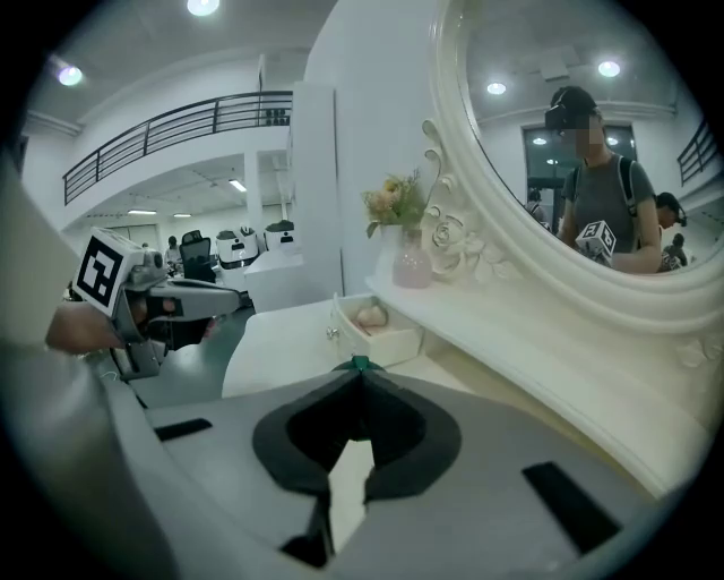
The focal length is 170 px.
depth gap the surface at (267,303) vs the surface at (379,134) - 51 centimetres
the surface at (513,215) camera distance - 17 centimetres
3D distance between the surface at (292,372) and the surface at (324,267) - 84 centimetres
